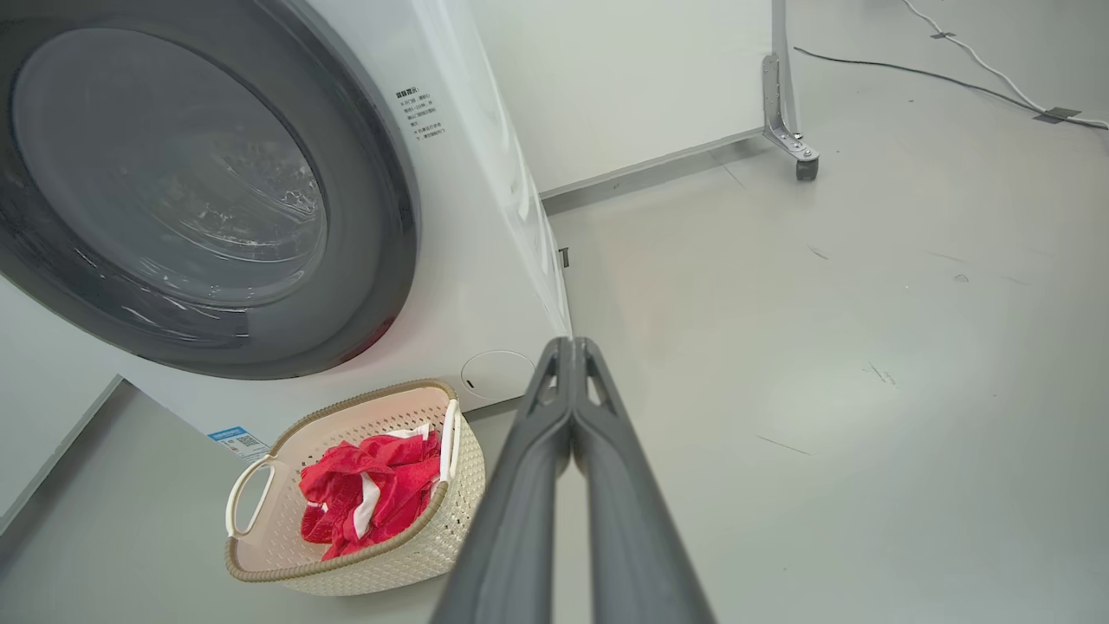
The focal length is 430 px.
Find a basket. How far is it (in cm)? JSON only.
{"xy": [271, 557], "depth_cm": 50.0}
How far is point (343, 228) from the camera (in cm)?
41.8
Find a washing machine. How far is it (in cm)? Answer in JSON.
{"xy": [275, 224], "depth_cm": 46.9}
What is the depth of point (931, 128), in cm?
88.5
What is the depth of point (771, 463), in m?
0.502
